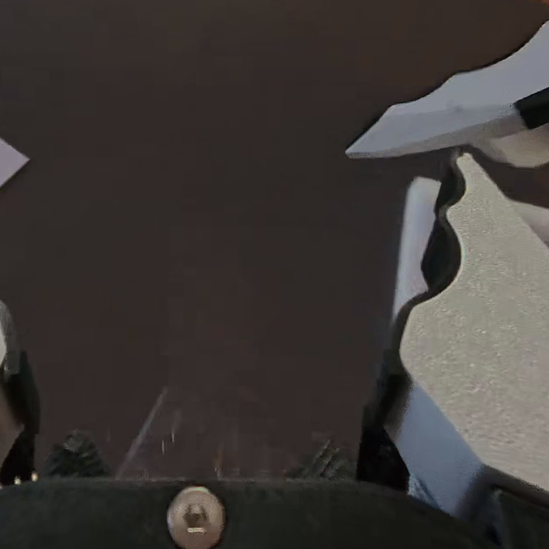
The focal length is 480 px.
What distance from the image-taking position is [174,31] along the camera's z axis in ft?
0.89

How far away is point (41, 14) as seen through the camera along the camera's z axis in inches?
10.32

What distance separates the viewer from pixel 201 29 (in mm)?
276

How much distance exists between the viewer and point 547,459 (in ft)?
0.23

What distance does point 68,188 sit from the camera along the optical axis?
0.23 m

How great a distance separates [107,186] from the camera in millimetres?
233

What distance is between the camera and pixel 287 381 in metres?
0.22

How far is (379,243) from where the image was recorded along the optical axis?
24.6cm
